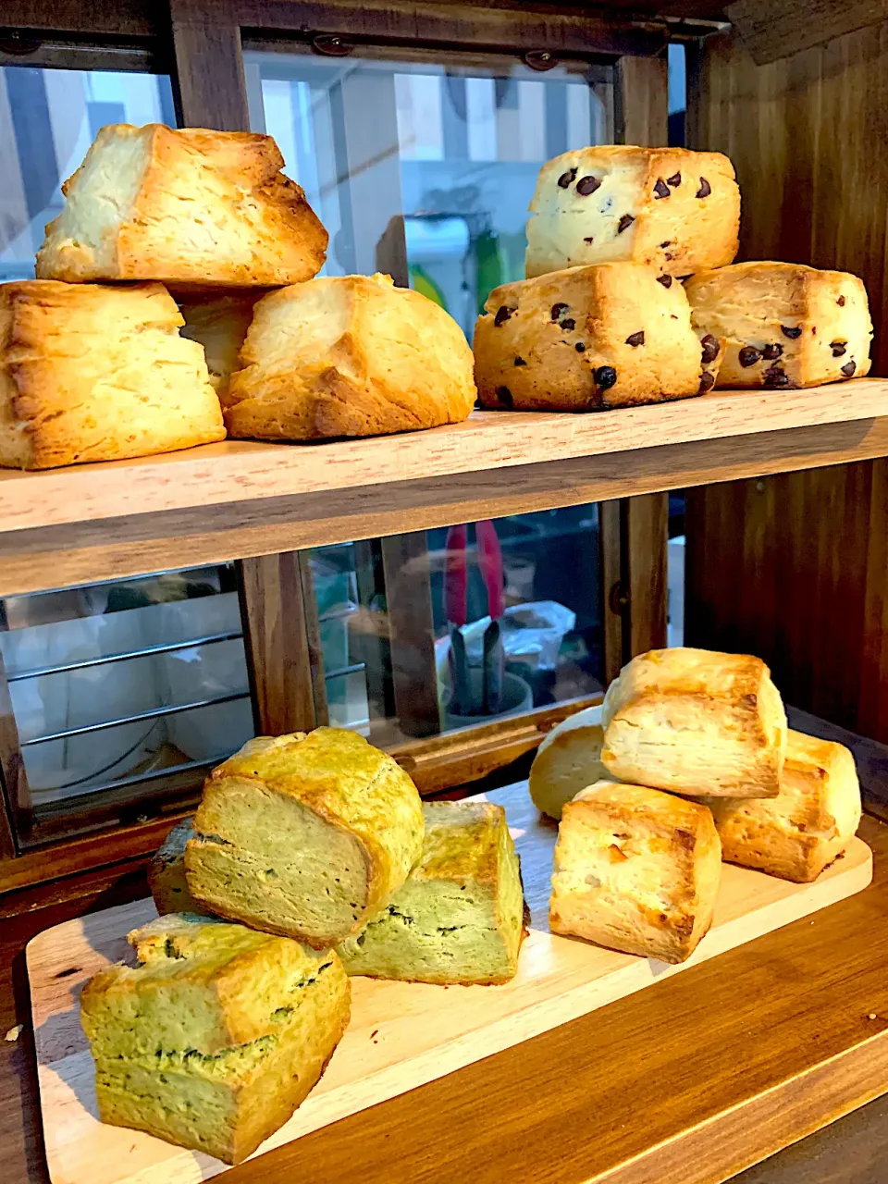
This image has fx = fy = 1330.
**Question:** What's the green matcha scone at 211,1032's width? No need to be exact.
**Answer:** approx. 7 centimetres

**Question:** Give me the longest visible dimension of the triangular scone at 181,211. No need to be exact.
**Answer:** approx. 7 centimetres

**Question:** The cracked scone top at 305,835 — how wide is it in reality? No need to be exact.
**Answer:** approx. 6 centimetres

**Question:** Depth to the cracked scone top at 305,835, please. No need to be exact.
**Answer:** approx. 39 centimetres

